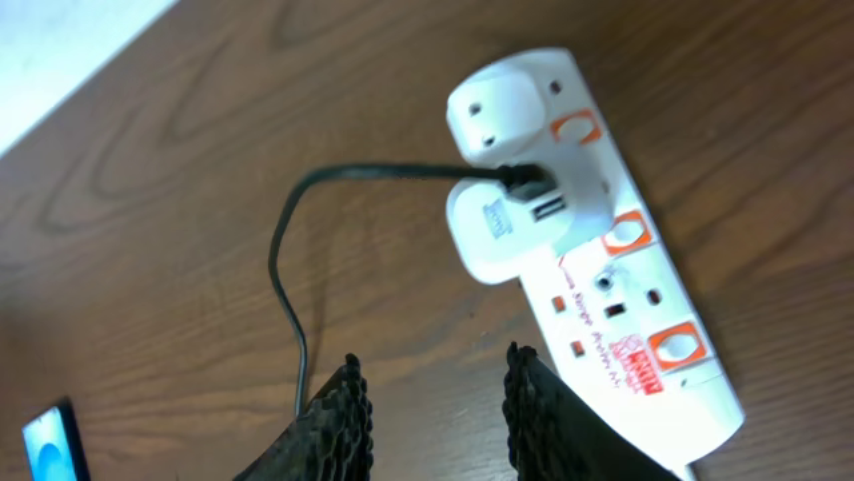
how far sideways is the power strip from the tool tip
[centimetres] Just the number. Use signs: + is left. -8.8
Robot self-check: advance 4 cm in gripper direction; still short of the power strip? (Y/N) Y
